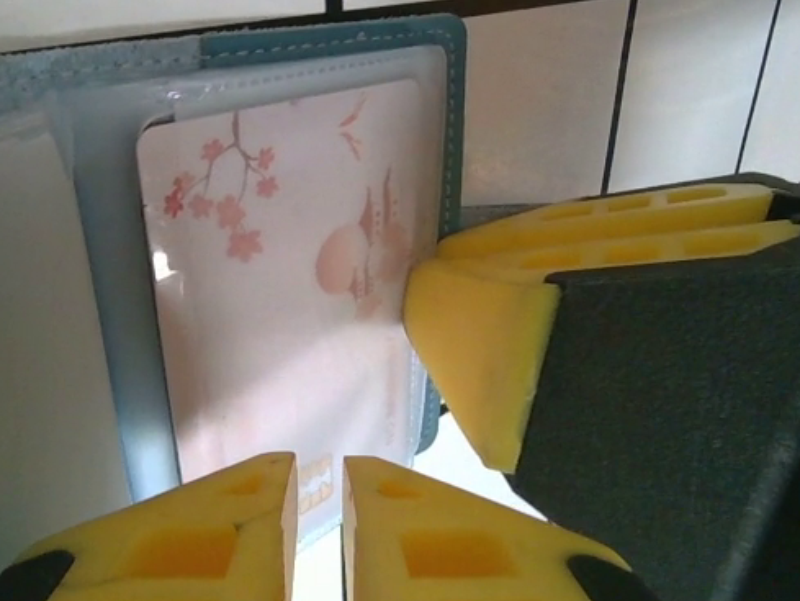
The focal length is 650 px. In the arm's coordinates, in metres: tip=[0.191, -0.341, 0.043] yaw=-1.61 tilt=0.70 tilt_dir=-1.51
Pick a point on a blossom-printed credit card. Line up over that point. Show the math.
Blossom-printed credit card: at (290, 212)
Where the gripper would land: (225, 403)
Error right in the image ≈ 0.014 m
Error up in the image ≈ 0.032 m
Image right, in the arm's axes = (cos(yaw), sin(yaw)) = (cos(-1.61), sin(-1.61)) = (-0.039, -0.999)
Image up, in the arm's axes = (-sin(yaw), cos(yaw)) = (0.999, -0.039)
Move = error right * image right + error up * image up = 0.014 * (-0.039, -0.999) + 0.032 * (0.999, -0.039) = (0.031, -0.015) m
New position = tip + move = (0.191, -0.341) + (0.031, -0.015) = (0.222, -0.356) m
Distance to move = sqrt(0.031^2 + (-0.015)^2) = 0.034 m
Already lined up (within 0.02 m)? 0.034 >= 0.02, so no
